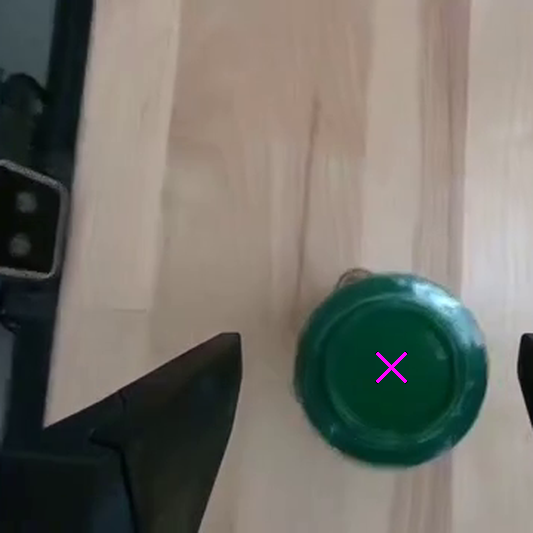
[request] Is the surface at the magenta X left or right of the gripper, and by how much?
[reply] Right by 0.002 m.
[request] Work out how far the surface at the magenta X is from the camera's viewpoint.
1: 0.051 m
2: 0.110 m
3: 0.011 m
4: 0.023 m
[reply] 2
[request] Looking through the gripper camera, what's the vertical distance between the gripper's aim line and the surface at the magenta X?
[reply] Down by 0.005 m.
